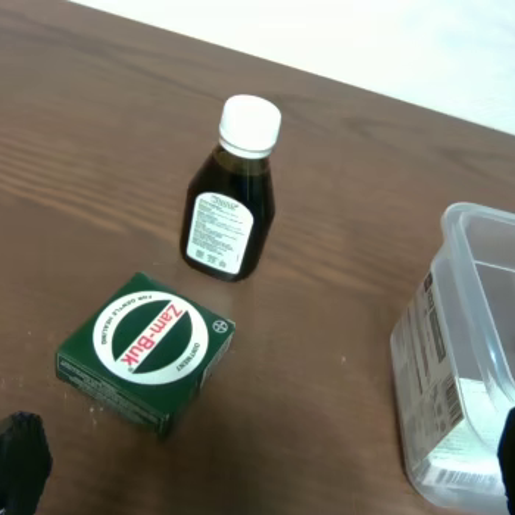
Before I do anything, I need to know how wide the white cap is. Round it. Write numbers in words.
one inch
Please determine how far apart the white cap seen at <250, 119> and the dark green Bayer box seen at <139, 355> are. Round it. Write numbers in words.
five inches
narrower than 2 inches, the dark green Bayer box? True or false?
false
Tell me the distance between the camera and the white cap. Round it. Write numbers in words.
ten inches
